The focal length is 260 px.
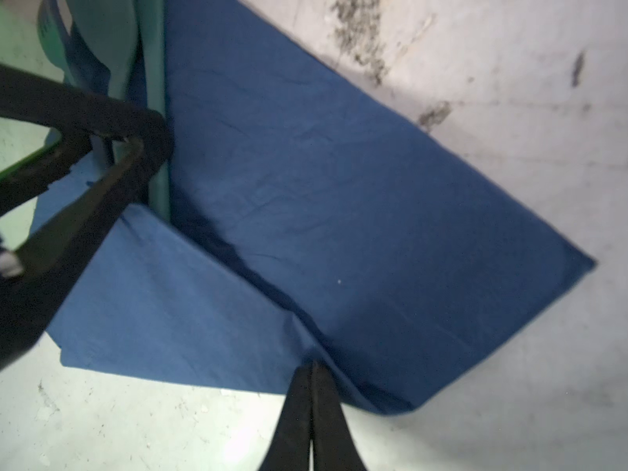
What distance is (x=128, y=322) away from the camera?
5.03 inches

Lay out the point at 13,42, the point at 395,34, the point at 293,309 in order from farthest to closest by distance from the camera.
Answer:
the point at 13,42 → the point at 293,309 → the point at 395,34

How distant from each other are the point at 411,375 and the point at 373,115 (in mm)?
75

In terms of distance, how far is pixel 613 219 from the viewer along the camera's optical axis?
64 millimetres

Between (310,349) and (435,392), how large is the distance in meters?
0.040

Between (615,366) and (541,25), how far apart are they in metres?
0.080

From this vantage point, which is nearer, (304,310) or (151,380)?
(304,310)

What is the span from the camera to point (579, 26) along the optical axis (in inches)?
2.37

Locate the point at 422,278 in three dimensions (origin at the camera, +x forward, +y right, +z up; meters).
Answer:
(0.079, 0.032, -0.012)

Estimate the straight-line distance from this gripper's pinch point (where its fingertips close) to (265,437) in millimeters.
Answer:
43

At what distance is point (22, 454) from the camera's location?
0.724 feet

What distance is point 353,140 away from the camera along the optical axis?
8.0cm

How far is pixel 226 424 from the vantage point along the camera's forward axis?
0.123m

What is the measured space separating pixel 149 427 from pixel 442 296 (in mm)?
166

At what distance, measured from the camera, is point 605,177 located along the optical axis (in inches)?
2.48

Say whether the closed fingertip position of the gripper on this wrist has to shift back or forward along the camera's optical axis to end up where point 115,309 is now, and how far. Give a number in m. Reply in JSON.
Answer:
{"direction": "forward", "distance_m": 0.034}

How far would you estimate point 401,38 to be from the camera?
7.3cm

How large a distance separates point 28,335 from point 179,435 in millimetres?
105

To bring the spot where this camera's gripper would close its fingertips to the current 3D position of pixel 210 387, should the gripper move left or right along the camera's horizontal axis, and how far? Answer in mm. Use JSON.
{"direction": "left", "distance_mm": 43}

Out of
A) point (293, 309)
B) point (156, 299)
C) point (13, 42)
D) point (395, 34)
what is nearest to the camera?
point (395, 34)

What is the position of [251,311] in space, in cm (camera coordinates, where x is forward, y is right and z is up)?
(9.9, -2.3, -2.6)

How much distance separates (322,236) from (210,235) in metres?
0.045

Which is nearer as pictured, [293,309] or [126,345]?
[293,309]

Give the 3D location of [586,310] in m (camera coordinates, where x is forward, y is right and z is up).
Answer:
(0.069, 0.069, -0.018)

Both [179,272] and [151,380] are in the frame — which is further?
[151,380]

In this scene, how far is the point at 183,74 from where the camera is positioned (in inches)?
3.80

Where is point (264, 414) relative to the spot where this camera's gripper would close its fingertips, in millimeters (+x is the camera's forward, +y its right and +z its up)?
(18, -18, -23)
